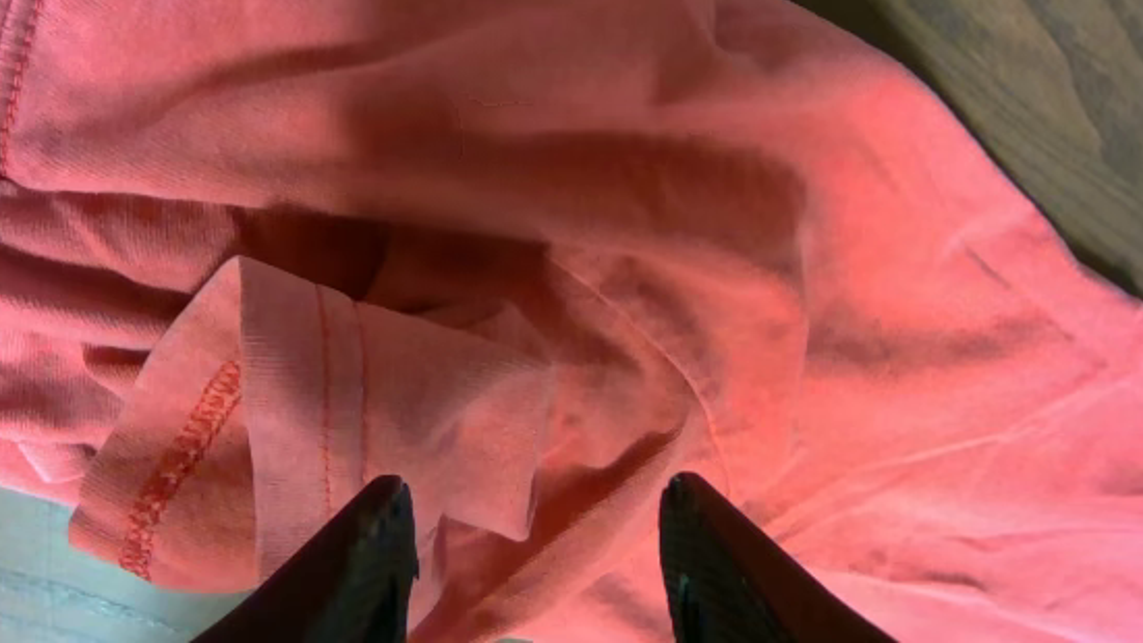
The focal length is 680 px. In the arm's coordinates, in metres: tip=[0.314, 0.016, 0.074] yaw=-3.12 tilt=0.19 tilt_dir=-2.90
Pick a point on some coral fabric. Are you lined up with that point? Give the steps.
Coral fabric: at (397, 185)
Where the gripper would land: (479, 302)
Gap right in the image: about -0.017 m
Gap up in the image: about 0.027 m
Image right, in the arm's axes = (cos(yaw), sin(yaw)) = (cos(-3.12), sin(-3.12)) = (-1.000, -0.022)
Image up, in the arm's axes = (-sin(yaw), cos(yaw)) = (0.022, -1.000)
Move = gap right * image right + gap up * image up = -0.017 * (-1.000, -0.022) + 0.027 * (0.022, -1.000) = (0.018, -0.027) m
Target = tip + move = (0.314, 0.016) + (0.018, -0.027) = (0.332, -0.011) m
Length of the move = sqrt(0.018^2 + (-0.027)^2) = 0.032 m
Lined up (within 0.02 m)? 0.032 >= 0.02, so no
